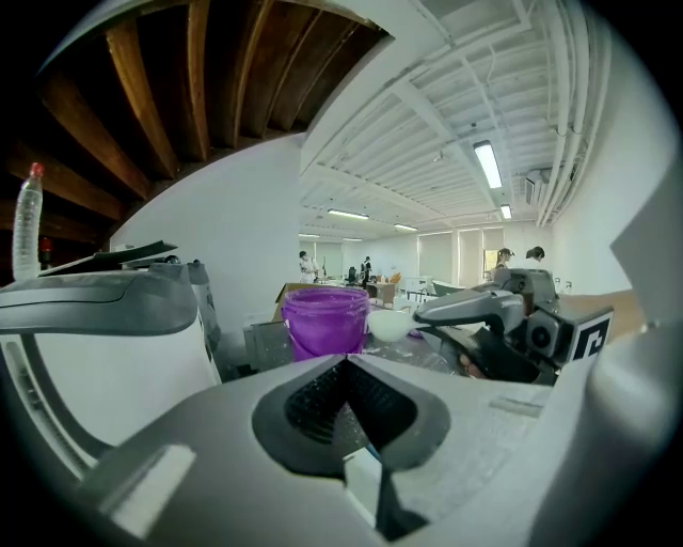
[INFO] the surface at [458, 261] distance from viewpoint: 4450 millimeters.
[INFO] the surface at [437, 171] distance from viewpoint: 2101 millimeters.
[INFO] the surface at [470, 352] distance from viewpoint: 111 millimeters.
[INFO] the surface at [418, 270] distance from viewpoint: 5007 millimeters.
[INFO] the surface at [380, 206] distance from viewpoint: 3741 millimeters.
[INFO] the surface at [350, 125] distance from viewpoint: 1177 millimeters.
